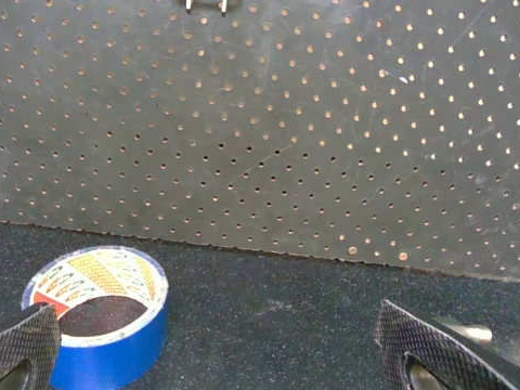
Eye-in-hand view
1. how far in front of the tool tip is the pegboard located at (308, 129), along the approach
About 23.7 cm.
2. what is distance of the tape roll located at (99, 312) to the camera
About 27.9 cm.
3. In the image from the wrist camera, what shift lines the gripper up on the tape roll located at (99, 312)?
Left by 9.6 cm; down by 13.7 cm.
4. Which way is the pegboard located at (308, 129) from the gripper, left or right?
Right.
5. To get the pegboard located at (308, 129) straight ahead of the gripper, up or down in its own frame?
Down.
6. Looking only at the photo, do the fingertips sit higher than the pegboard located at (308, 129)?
No.
